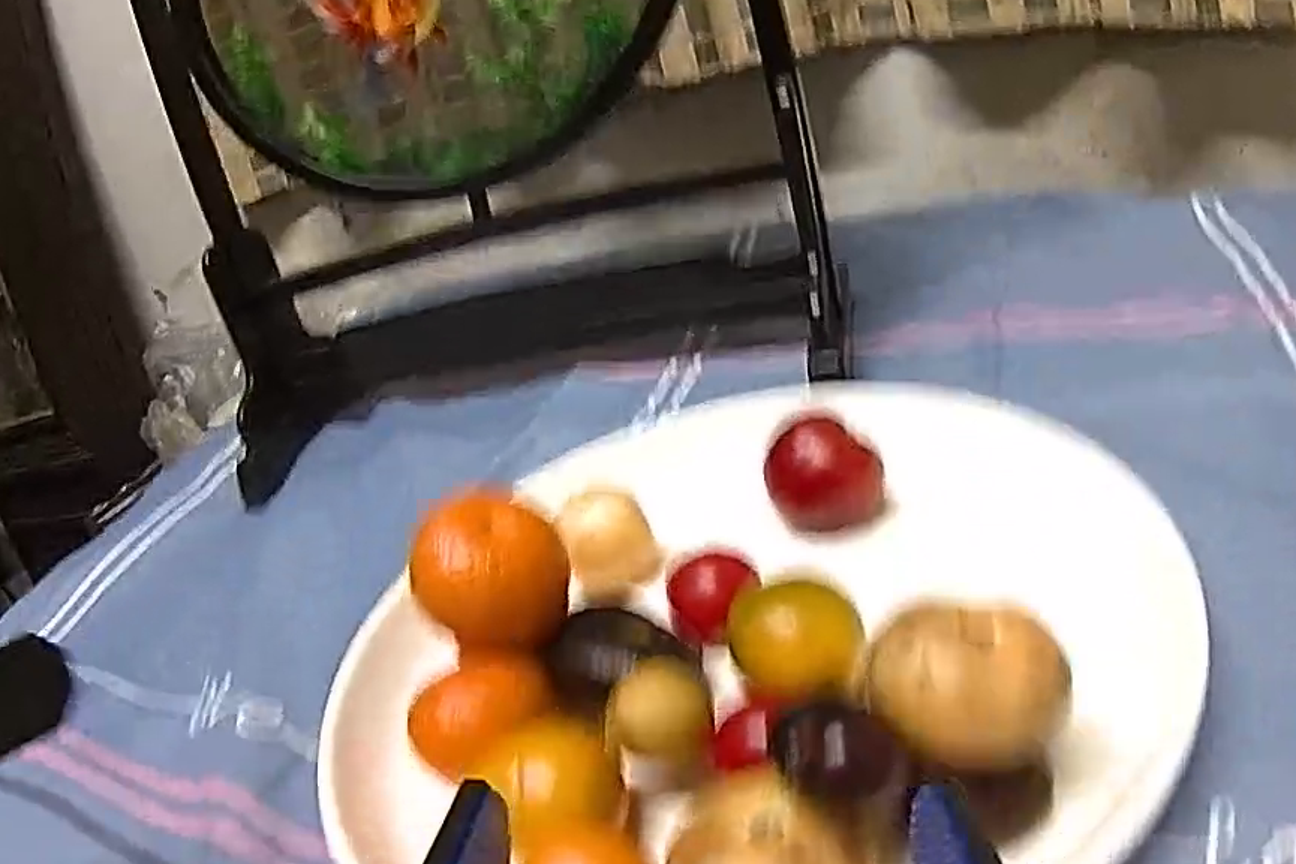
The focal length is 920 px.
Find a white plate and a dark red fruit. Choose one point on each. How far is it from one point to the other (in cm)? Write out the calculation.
White plate: pixel (998, 503), depth ≈ 29.6 cm
Dark red fruit: pixel (823, 476), depth ≈ 30.7 cm
Difference in the image plane ≈ 5.9 cm
Depth difference = 30.7 − 29.6 = 1.1 cm
Distance = √(difference in the image plane² + depth difference²) = √(5.9² + 1.1²) = 6.0 cm
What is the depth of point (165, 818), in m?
0.284
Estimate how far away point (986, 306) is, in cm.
44.2
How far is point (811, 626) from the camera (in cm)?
24.0
